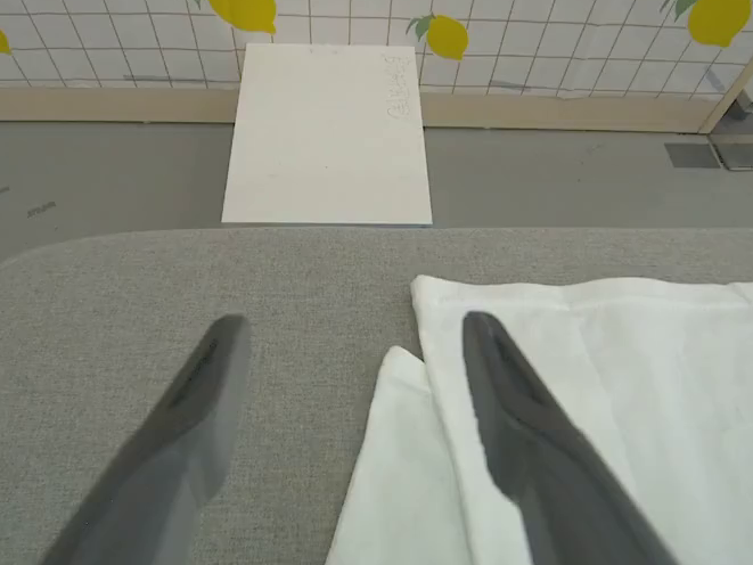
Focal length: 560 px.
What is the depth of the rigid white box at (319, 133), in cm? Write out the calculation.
True span ≈ 21.9 cm
Edge pixels: (233, 133), (422, 135)
Apparent span = √((422 − 233)² + (135 − 133)²) = 189 px
Distance from the camera = focal length × true span / apparent span = 560 × 21.9 / 189 = 64.9 cm
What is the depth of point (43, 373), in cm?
27.2
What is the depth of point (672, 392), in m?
0.256
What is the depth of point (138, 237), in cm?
32.3
